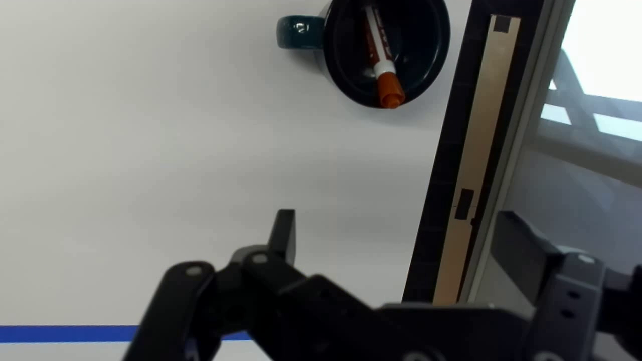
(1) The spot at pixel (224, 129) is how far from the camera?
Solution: 374mm
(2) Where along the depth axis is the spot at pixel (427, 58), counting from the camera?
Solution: 302mm
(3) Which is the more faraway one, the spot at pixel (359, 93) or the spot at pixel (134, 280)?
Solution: The spot at pixel (134, 280)
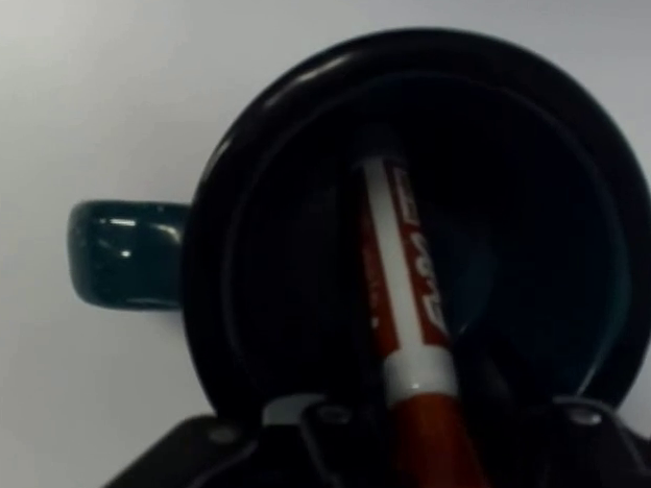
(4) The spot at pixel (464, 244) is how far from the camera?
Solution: 222mm
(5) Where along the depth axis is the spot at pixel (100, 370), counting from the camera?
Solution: 245mm
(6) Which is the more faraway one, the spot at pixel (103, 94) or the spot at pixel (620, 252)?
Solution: The spot at pixel (103, 94)
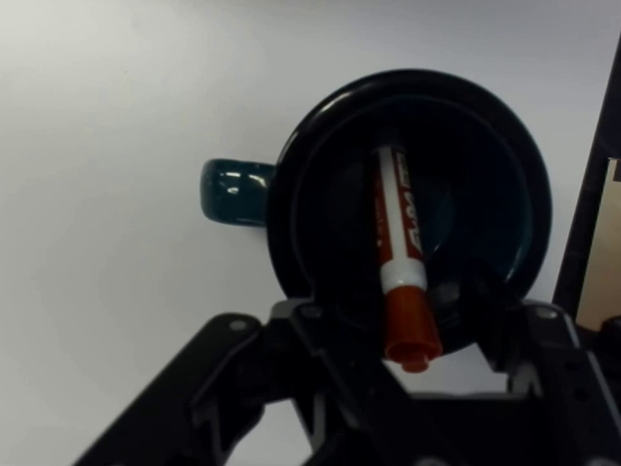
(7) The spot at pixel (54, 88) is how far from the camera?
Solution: 249mm
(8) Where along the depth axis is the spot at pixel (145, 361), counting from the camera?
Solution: 267mm
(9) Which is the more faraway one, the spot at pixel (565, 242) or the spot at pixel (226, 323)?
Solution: The spot at pixel (565, 242)
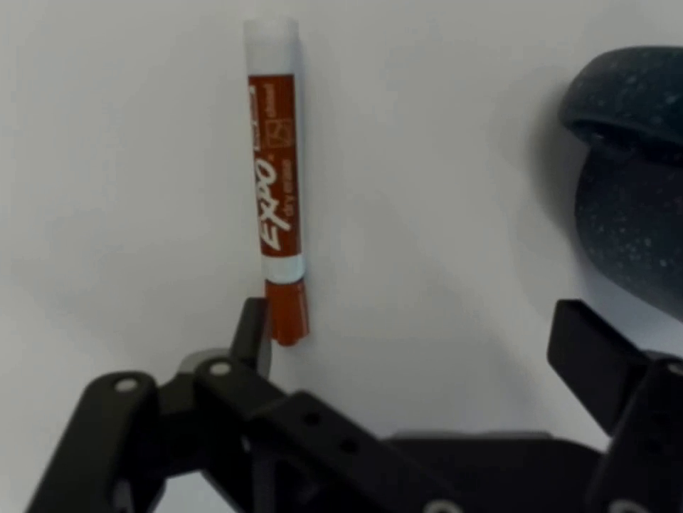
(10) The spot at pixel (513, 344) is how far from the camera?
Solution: 246mm
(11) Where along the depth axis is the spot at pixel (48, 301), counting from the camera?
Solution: 198mm
